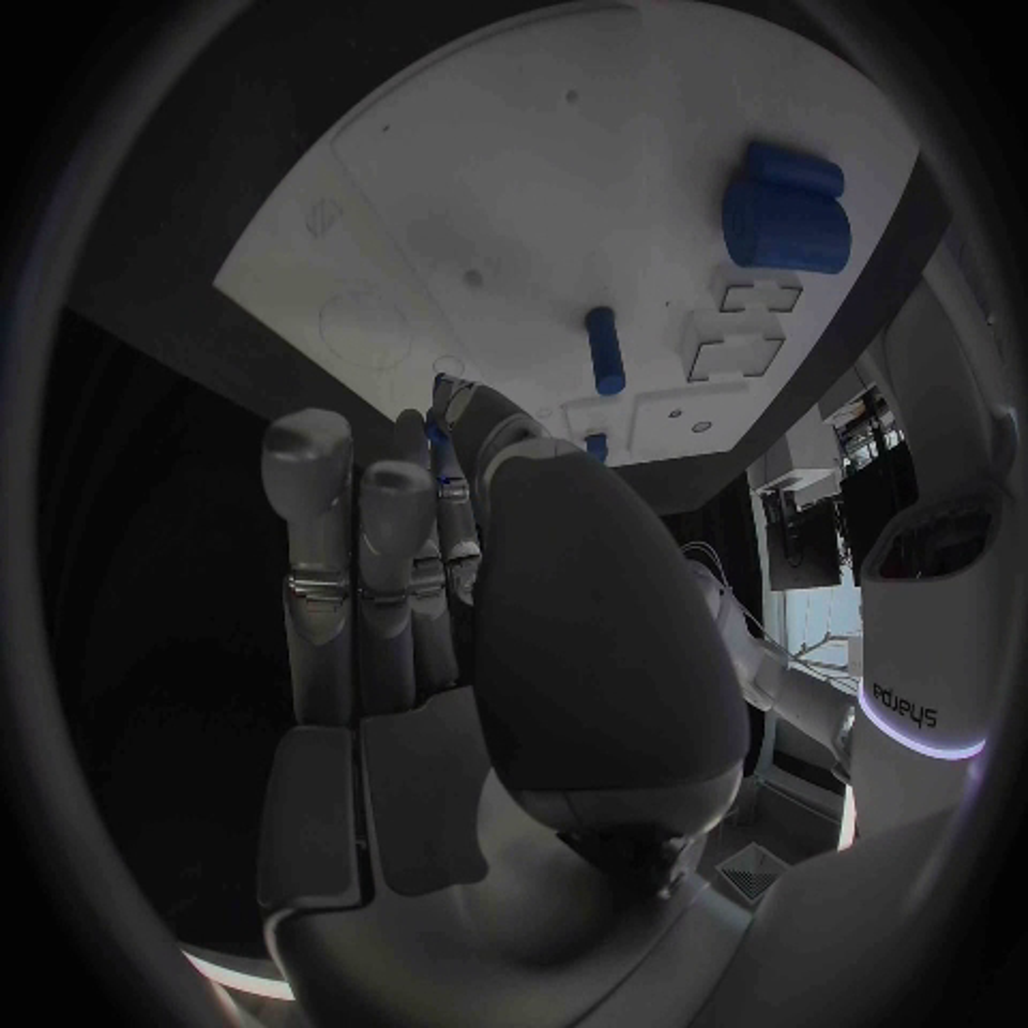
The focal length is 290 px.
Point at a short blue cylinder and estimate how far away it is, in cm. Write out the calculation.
Pixel: (609, 369)
Edges: (598, 308), (612, 393)
Apparent span = √((612 - 598)² + (393 - 308)²) = 86 px
Real span ≈ 4.0 cm
Distance from the camera = focal length · real span / apparent span = 290 · 4.0 / 86 = 13.5 cm
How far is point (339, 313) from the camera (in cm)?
14.1
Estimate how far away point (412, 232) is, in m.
0.10
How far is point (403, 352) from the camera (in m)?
0.18
